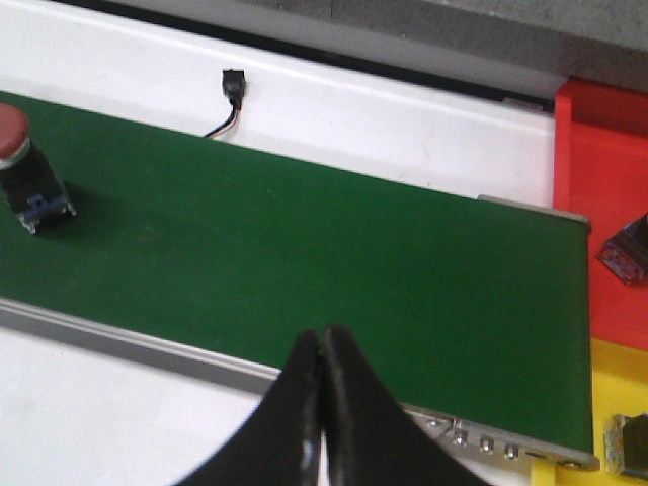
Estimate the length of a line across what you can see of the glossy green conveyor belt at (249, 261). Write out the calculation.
Physical size: about 33.3 cm
Endpoints: (64, 220), (587, 337)
Size in the image = sqrt((587 - 64)^2 + (337 - 220)^2) = 536 px
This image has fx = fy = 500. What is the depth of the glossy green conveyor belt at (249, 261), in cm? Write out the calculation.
Depth = focal length * physical size / size in the image = 500 * 33.3 / 536 = 31.1 cm
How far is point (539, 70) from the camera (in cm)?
43.9
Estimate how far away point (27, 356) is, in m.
0.347
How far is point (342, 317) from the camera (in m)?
0.302
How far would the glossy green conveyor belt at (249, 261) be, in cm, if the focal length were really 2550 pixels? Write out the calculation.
Depth = focal length * physical size / size in the image = 2550 * 33.3 / 536 = 158.4 cm
